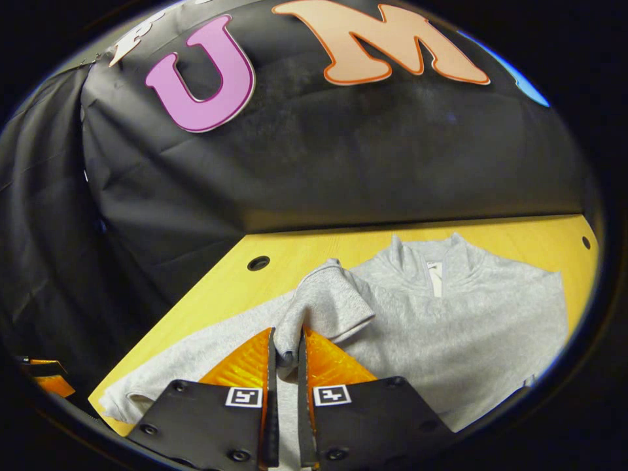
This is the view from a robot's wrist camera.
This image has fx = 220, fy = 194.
- How far from the camera would you say the surface at (x=269, y=374) is?
- Its depth is about 75mm.
- More than 300mm between the camera and the surface at (x=205, y=224)? Answer yes or no.
- yes
- What is the depth value of the surface at (x=404, y=244)?
- 346mm.
- Give an estimate of the distance between the surface at (x=143, y=125) and the surface at (x=304, y=197).
- I get 469mm.
- need distance the surface at (x=205, y=224) to the surface at (x=269, y=374)
- ~503mm
